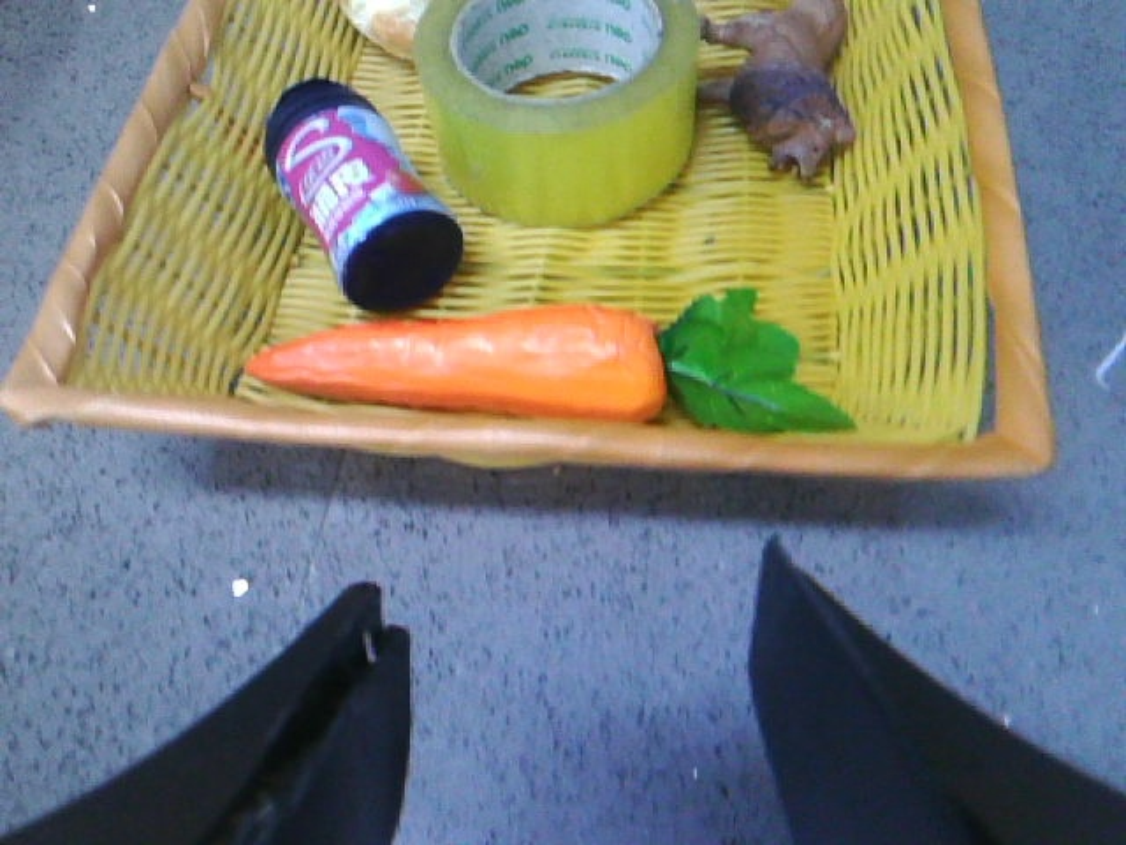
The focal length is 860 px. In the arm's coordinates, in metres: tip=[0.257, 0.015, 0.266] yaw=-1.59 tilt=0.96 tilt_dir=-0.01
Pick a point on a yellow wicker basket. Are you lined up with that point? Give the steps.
Yellow wicker basket: at (889, 263)
Going straight down, the gripper lands at: (585, 832)
Gap right in the image: about 0.113 m
Gap up in the image: about 0.176 m
Image right, in the arm's axes = (cos(yaw), sin(yaw)) = (cos(-1.59), sin(-1.59)) = (-0.019, -1.000)
Image up, in the arm's axes = (-sin(yaw), cos(yaw)) = (1.000, -0.019)
Move = gap right * image right + gap up * image up = 0.113 * (-0.019, -1.000) + 0.176 * (1.000, -0.019) = (0.174, -0.116) m
New position = tip + move = (0.257, 0.015) + (0.174, -0.116) = (0.431, -0.101) m
Distance to move = sqrt(0.174^2 + (-0.116)^2) = 0.209 m
Lined up (within 0.02 m)? 0.209 >= 0.02, so no
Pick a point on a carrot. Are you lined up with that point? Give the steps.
Carrot: at (541, 360)
Going straight down, the gripper lands at: (585, 832)
Gap right in the image: about -0.010 m
Gap up in the image: about 0.126 m
Image right, in the arm's axes = (cos(yaw), sin(yaw)) = (cos(-1.59), sin(-1.59)) = (-0.019, -1.000)
Image up, in the arm's axes = (-sin(yaw), cos(yaw)) = (1.000, -0.019)
Move = gap right * image right + gap up * image up = -0.010 * (-0.019, -1.000) + 0.126 * (1.000, -0.019) = (0.126, 0.008) m
New position = tip + move = (0.257, 0.015) + (0.126, 0.008) = (0.383, 0.023) m
Distance to move = sqrt(0.126^2 + 0.008^2) = 0.126 m
Lined up (within 0.02 m)? 0.126 >= 0.02, so no
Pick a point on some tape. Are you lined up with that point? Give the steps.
Tape: at (581, 159)
Going straight down, the gripper lands at: (585, 832)
Gap right in the image: about 0.004 m
Gap up in the image: about 0.214 m
Image right, in the arm's axes = (cos(yaw), sin(yaw)) = (cos(-1.59), sin(-1.59)) = (-0.019, -1.000)
Image up, in the arm's axes = (-sin(yaw), cos(yaw)) = (1.000, -0.019)
Move = gap right * image right + gap up * image up = 0.004 * (-0.019, -1.000) + 0.214 * (1.000, -0.019) = (0.214, -0.008) m
New position = tip + move = (0.257, 0.015) + (0.214, -0.008) = (0.471, 0.007) m
Distance to move = sqrt(0.214^2 + (-0.008)^2) = 0.214 m
Lined up (within 0.02 m)? 0.214 >= 0.02, so no
